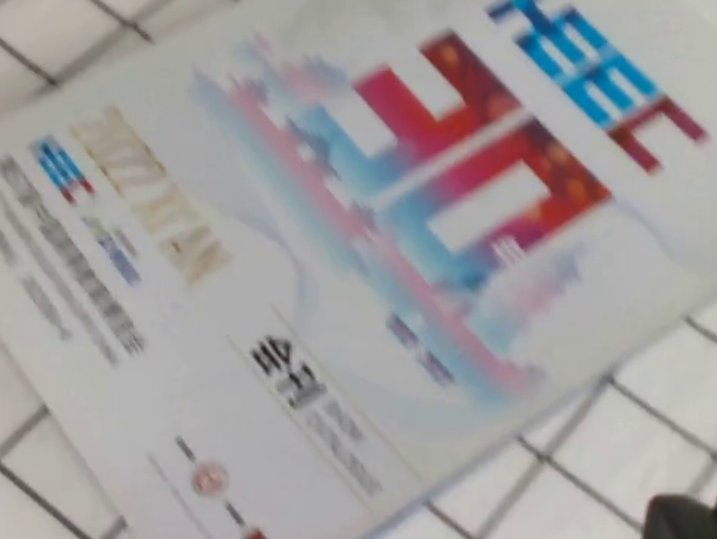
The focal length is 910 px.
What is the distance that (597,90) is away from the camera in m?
0.382

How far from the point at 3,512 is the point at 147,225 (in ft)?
0.360

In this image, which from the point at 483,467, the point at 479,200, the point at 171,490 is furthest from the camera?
the point at 479,200

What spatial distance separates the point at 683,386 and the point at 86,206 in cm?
22.9

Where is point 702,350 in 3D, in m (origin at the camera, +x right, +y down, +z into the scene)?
(0.130, 0.031, 0.346)

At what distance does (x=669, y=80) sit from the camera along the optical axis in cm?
38.9

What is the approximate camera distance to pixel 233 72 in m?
0.366

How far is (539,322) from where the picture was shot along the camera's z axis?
33.4 cm

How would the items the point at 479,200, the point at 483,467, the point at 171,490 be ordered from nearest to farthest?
the point at 171,490
the point at 483,467
the point at 479,200

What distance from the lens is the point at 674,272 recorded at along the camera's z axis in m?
0.350

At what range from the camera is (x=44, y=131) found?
345 millimetres

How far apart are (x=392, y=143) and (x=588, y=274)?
9.1cm

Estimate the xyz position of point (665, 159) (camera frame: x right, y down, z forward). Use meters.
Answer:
(0.123, -0.044, 0.372)

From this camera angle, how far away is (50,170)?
338 millimetres

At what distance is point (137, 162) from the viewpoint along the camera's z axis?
0.343m

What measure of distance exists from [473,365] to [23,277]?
0.161m

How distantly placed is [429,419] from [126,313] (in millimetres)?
112

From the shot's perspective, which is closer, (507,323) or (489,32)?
(507,323)

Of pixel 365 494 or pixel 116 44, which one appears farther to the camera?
pixel 116 44

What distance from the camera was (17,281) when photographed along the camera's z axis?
31.7cm

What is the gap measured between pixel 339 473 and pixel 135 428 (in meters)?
0.069

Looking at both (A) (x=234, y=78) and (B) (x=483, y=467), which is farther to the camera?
(A) (x=234, y=78)

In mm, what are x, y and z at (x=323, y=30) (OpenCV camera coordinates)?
(-14, -97, 380)
